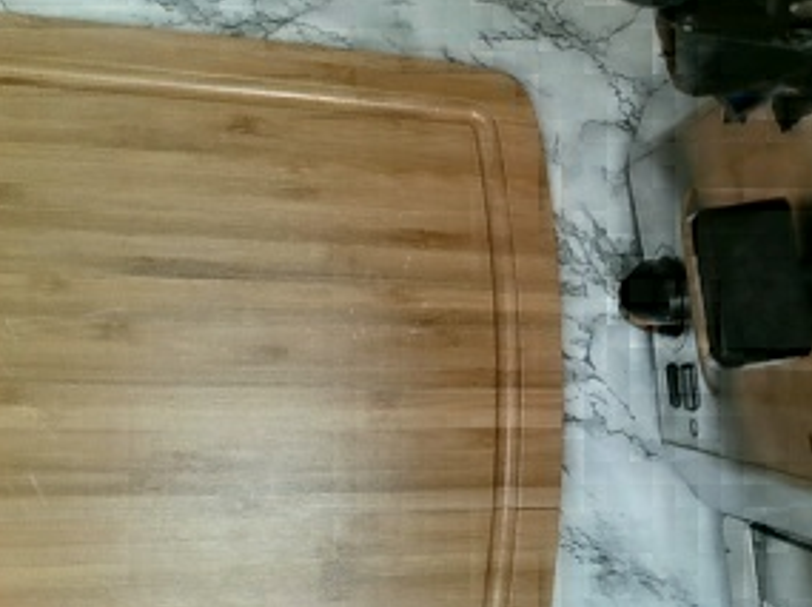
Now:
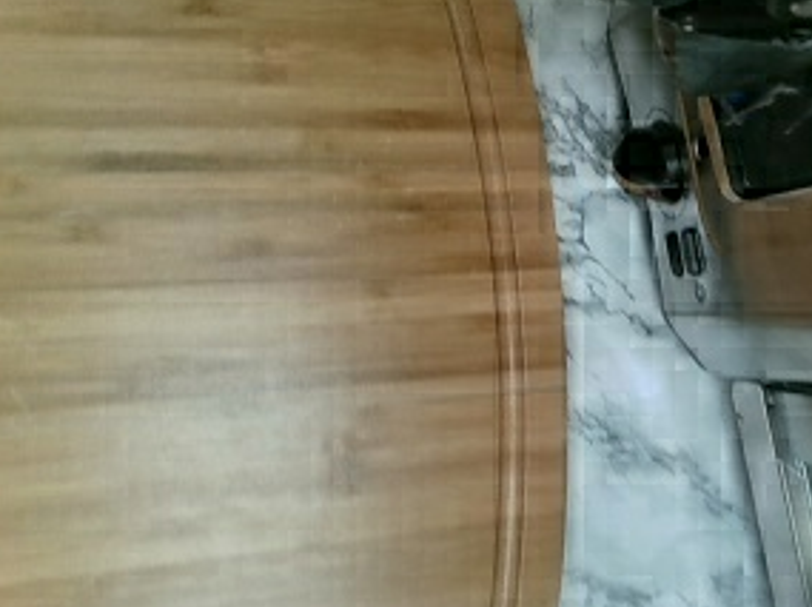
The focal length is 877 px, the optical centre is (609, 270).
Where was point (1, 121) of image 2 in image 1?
[49, 221]
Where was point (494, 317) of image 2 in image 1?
[494, 433]
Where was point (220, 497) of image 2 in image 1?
[214, 594]
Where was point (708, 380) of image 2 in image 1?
[700, 507]
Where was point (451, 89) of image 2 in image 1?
[473, 213]
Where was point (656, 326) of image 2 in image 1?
[655, 448]
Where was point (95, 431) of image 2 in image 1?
[103, 522]
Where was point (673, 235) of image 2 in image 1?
[673, 367]
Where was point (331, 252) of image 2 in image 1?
[344, 361]
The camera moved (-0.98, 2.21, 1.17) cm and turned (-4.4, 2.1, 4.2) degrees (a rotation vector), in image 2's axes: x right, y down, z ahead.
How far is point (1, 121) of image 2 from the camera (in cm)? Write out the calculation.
Same point in image 1: (49, 221)
Lens distortion: small
Without the rotation = (49, 221) rotated by (4.4, -2.1, -4.2) degrees = (-5, 195)
Shift in y = 195 - 121 = 74 px
Pixels from centre = 195 - 270 = -75 px
Depth = (focal length * move down - pixels from centre * move ahead) / shift = (877 * 2.21 - (-75) * 1.17) / 74 = (1938.17 - (-87.75)) / 74 = 2025.92 / 74 = 27.4 cm
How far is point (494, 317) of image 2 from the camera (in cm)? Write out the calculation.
Same point in image 1: (494, 433)
Lens distortion: small
Without the rotation = (494, 433) rotated by (4.4, -2.1, -4.2) degrees = (472, 374)
Shift in y = 374 - 317 = 57 px
Pixels from centre = 374 - 270 = 104 px
Depth = (focal length * move down - pixels from centre * move ahead) / shift = (877 * 2.21 - 104 * 1.17) / 57 = (1938.17 - 121.68) / 57 = 1816.49 / 57 = 31.9 cm
